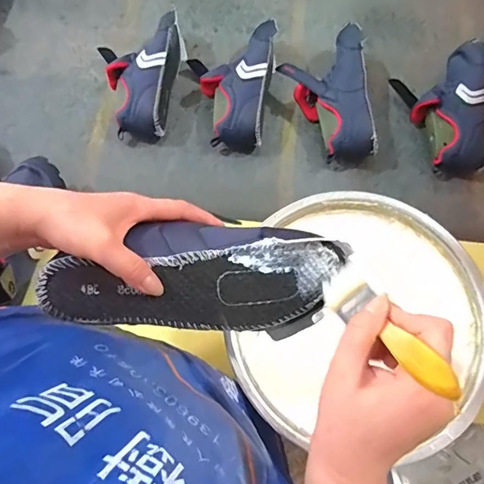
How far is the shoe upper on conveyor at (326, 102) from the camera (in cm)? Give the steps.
Edges: (285, 63), (346, 165)
Actual size ≈ 21.8 cm
Size in pixels = √((346 - 285)² + (165 - 63)²) = 119 px
Focal length ≈ 410 px
Depth = focal length × actual size / size in pixels = 410 × 21.8 / 119 = 75.1 cm
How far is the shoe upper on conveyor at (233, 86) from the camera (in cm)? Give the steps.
Edges: (269, 19), (245, 153)
Actual size ≈ 25.3 cm
Size in pixels = √((269 - 245)² + (153 - 19)²) = 136 px
Depth = focal length × actual size / size in pixels = 410 × 25.3 / 136 = 76.3 cm
